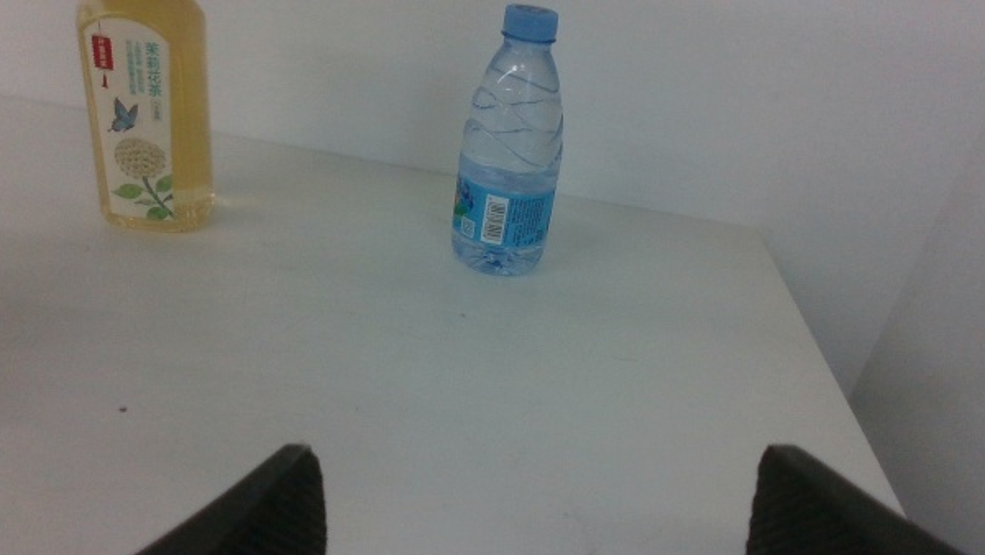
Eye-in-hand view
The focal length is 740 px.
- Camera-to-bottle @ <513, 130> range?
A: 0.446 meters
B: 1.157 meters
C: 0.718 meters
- A: 0.446 meters
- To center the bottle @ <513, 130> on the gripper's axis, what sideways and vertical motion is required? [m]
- Left: 0.003 meters and up: 0.009 meters
